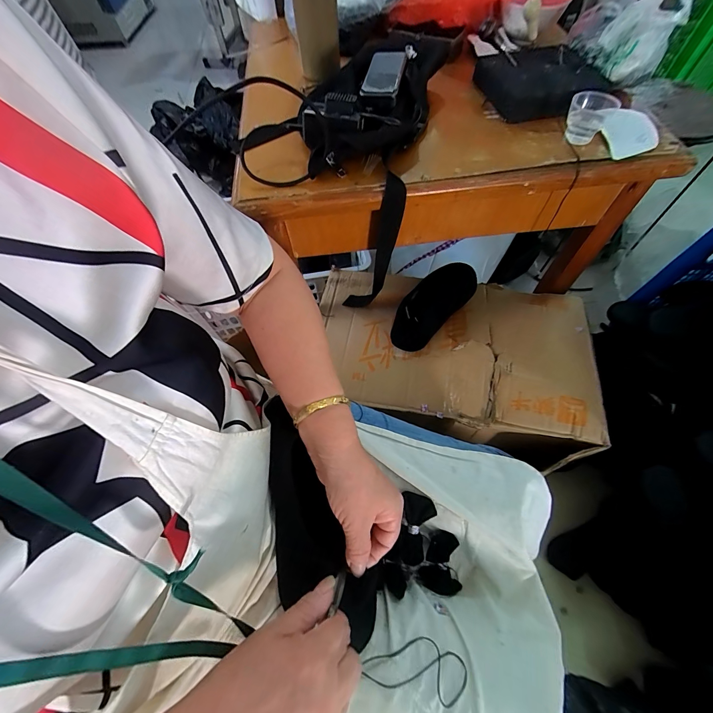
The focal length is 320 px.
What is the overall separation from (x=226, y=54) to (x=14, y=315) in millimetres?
2343

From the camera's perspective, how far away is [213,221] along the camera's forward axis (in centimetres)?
24.6

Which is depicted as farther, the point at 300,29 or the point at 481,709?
the point at 300,29

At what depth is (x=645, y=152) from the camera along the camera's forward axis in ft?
1.420

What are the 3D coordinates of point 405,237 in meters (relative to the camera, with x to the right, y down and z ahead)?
(0.079, -0.190, 0.511)

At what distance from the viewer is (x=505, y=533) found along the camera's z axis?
34.3 cm

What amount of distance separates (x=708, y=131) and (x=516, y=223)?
0.637 m

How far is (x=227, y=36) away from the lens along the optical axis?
5.641ft

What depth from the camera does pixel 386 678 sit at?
28.6cm

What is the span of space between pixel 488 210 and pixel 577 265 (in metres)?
0.287

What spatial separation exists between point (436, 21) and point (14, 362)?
0.791 metres

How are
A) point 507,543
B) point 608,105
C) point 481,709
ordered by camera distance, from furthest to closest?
point 608,105
point 507,543
point 481,709

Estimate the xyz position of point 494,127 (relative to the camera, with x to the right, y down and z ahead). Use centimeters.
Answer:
(20.4, -34.1, 47.3)

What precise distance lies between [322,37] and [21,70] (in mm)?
530

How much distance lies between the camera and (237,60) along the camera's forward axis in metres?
1.714

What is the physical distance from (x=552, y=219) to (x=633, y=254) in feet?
2.352

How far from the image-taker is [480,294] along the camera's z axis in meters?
0.679

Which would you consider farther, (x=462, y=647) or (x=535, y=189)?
(x=535, y=189)

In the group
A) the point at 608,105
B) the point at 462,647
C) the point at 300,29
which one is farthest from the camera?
the point at 300,29

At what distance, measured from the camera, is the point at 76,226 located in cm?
15.9

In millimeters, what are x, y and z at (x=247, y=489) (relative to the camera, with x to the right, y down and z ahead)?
(-97, 119, 284)

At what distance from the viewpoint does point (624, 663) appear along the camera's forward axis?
24.41 inches

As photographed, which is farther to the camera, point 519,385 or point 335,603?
point 519,385
